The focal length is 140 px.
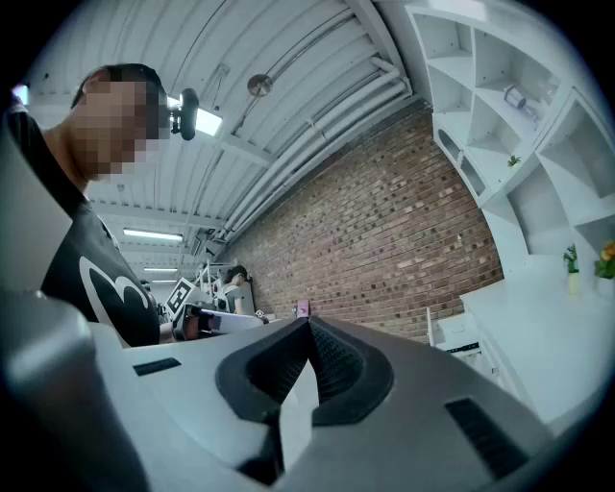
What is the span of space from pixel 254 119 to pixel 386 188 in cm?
161.9

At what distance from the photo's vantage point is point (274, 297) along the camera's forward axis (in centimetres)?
212.3

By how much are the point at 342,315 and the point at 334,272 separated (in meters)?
0.458

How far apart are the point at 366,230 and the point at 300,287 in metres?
1.058

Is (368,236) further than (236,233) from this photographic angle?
No

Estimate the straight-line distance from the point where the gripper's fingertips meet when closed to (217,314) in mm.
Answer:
159

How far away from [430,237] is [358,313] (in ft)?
3.044

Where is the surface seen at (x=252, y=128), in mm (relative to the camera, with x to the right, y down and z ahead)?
(-664, -1394, 1385)

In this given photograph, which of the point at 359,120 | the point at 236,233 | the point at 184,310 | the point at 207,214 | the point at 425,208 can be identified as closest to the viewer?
the point at 184,310

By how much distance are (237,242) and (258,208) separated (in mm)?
1274

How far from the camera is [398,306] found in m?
1.068

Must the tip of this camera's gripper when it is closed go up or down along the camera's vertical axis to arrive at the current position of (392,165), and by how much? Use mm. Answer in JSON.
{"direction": "up", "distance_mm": 809}

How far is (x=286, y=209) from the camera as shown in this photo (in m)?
2.070

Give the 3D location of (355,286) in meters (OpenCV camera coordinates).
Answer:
(0.451, 0.397, 1.344)

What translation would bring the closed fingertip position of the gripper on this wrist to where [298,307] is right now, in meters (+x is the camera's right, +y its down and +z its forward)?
(-0.115, 0.693, 1.588)

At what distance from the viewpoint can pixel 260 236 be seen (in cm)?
246.7

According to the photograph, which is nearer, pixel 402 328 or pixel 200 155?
pixel 402 328

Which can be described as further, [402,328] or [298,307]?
[298,307]

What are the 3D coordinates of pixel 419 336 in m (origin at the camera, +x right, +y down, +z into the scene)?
(0.915, 0.751, 0.910)

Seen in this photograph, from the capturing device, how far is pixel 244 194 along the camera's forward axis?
96.02 inches

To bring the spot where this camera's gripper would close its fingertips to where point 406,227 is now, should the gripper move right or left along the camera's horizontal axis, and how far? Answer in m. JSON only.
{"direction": "right", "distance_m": 0.831}

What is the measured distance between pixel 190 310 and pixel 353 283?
135.3 centimetres

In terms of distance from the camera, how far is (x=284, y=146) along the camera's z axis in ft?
5.721

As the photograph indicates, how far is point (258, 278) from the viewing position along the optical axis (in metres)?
2.449

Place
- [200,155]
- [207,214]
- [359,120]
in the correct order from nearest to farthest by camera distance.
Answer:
[359,120] → [200,155] → [207,214]

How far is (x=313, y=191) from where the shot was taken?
1.768m

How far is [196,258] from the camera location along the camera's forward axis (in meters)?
3.739
